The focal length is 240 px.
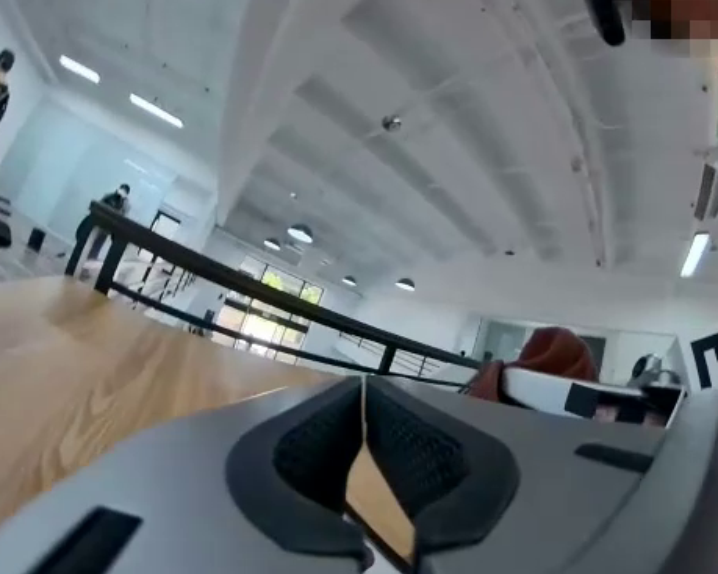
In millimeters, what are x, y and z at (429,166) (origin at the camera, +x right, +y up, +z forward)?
(1218, 2065, 3666)

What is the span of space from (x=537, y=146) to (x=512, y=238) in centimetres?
267.4

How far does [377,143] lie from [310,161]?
1674 millimetres

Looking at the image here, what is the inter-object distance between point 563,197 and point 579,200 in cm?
25.7

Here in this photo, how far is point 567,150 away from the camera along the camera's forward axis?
210.2 centimetres

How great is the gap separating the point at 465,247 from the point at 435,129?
3547mm

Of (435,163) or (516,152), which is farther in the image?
(435,163)

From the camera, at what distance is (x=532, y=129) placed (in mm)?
2123

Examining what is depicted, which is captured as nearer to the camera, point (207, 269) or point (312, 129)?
point (207, 269)

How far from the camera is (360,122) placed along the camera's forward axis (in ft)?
10.624

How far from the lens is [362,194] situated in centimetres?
504.1

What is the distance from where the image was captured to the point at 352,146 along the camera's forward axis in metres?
3.778

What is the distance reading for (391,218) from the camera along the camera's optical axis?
5.529 meters

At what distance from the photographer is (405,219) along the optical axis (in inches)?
211.57

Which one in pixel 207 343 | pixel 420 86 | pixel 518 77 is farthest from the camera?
pixel 420 86

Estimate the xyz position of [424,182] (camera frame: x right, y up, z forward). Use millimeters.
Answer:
(1250, 1976, 4121)

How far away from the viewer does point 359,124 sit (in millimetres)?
3280

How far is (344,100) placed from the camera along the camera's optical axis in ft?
9.549

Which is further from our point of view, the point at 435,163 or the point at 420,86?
the point at 435,163

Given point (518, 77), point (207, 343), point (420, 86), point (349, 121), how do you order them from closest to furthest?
point (207, 343) → point (518, 77) → point (420, 86) → point (349, 121)

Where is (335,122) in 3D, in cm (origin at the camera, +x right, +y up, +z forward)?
(-40.3, 271.2, 337.4)

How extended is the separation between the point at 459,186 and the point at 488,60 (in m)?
2.383

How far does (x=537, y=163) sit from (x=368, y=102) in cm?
259.4
